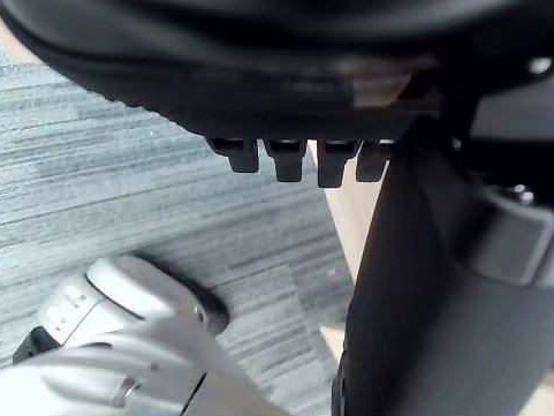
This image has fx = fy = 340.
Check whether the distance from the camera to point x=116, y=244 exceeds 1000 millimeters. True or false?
false

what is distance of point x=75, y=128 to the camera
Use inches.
22

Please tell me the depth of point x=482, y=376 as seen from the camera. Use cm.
4

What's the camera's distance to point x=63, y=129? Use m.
0.56

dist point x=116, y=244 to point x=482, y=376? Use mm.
581

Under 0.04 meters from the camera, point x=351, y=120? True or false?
false

